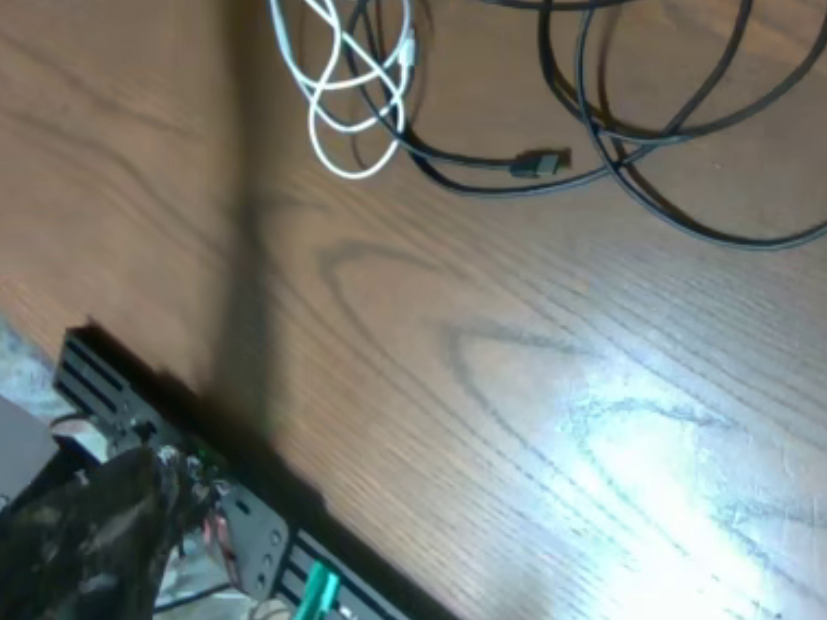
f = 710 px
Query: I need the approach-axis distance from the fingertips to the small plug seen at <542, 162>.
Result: 32.3 cm
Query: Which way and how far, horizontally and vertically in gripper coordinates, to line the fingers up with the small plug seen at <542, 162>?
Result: Right 1.5 cm and down 5.6 cm
